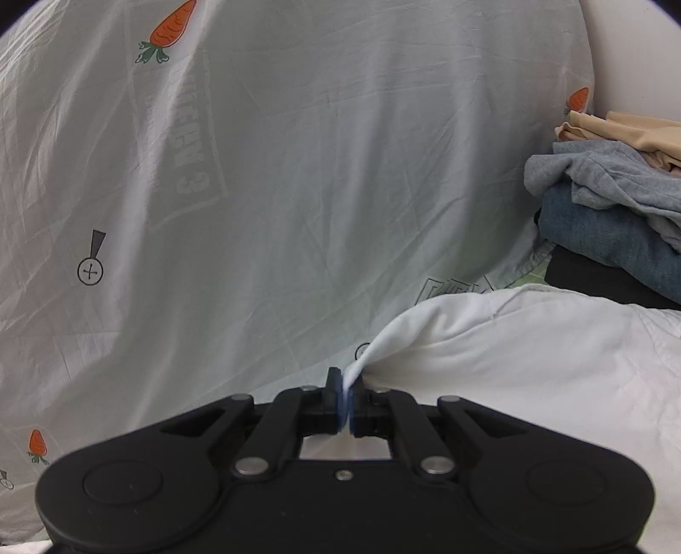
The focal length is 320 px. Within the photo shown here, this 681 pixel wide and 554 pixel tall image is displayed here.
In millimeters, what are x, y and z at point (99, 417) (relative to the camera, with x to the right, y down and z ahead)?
(-275, 135, 252)

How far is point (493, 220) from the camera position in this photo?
318 millimetres

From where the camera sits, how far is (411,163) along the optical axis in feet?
0.874

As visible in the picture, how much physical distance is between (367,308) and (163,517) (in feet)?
0.961

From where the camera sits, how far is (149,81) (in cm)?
17.4

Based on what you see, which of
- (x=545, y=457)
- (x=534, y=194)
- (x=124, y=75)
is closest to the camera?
(x=545, y=457)

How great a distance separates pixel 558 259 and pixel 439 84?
8.51 inches

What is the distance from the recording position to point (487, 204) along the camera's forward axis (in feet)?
0.991

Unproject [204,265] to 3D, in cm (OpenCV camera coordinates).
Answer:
(-12.7, -2.7, 26.1)

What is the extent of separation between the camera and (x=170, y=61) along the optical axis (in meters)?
0.174

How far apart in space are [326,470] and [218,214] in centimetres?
24.4

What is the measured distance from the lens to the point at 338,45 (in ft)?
0.702

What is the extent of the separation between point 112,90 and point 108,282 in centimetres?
16.8

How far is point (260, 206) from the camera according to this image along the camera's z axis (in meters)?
0.258

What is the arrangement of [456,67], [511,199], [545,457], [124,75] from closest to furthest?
[545,457], [124,75], [456,67], [511,199]

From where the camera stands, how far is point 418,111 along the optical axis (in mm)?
247

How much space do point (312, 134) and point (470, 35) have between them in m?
0.191

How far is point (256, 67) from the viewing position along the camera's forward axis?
0.670 feet

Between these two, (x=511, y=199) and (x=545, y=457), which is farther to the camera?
(x=511, y=199)

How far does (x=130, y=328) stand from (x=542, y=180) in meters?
0.416

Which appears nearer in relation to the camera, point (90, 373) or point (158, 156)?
point (158, 156)

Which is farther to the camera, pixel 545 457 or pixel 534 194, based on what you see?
pixel 534 194

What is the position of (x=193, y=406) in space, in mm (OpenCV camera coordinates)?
(-167, 120, 300)
